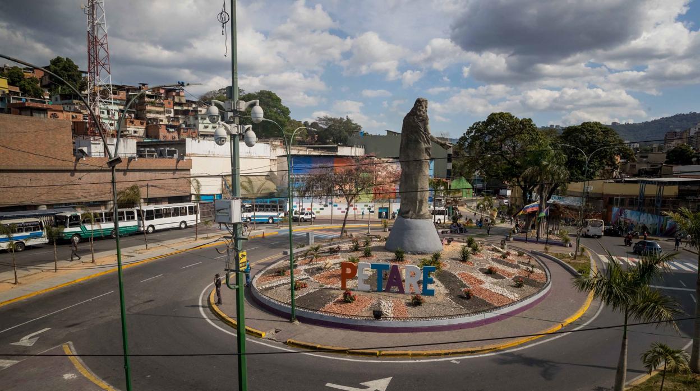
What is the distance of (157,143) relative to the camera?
62.8 meters

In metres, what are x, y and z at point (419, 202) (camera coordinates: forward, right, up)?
(25.97, 4.67, -0.47)

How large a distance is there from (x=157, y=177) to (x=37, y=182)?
1266 centimetres

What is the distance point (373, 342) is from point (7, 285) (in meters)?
23.3

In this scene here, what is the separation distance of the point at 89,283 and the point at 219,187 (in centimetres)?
3760

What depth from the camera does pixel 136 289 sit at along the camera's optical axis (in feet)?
76.5

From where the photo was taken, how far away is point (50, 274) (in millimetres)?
26109

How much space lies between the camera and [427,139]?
26.8 metres

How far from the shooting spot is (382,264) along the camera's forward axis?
2036 cm

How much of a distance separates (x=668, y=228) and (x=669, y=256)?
4188cm

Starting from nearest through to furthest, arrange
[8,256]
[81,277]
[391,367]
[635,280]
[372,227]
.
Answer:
[635,280] < [391,367] < [81,277] < [8,256] < [372,227]

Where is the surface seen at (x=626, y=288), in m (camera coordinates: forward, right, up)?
(11.41, 8.20, -2.75)

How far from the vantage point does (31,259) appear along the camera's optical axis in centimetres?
3058

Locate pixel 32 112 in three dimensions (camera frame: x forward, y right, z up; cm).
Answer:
(5697, -4701, 1224)

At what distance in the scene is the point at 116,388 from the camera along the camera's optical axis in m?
12.5

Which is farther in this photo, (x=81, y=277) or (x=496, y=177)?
(x=496, y=177)

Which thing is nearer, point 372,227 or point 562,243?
point 562,243

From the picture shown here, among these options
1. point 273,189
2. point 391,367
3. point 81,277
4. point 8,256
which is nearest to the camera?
point 391,367

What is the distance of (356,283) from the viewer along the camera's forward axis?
71.5 ft

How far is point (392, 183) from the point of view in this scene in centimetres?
5688

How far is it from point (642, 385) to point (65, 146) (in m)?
50.9

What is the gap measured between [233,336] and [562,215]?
45.6m

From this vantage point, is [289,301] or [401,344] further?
[289,301]
